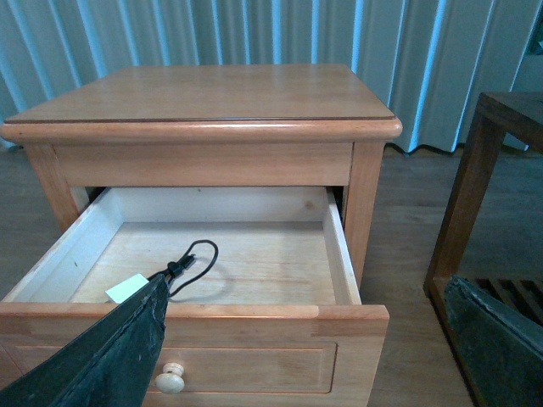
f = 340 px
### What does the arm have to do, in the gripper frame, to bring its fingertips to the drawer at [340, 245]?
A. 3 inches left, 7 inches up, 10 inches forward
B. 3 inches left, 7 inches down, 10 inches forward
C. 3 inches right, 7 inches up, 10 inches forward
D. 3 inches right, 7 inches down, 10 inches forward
D

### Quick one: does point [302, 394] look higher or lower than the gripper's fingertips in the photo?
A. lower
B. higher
A

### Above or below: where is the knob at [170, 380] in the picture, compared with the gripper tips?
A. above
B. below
B

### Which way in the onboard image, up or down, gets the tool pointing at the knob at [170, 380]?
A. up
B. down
B

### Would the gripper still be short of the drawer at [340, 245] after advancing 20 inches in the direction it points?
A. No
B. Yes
A

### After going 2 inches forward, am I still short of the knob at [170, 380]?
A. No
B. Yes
B

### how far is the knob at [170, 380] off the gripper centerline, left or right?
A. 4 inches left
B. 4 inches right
A

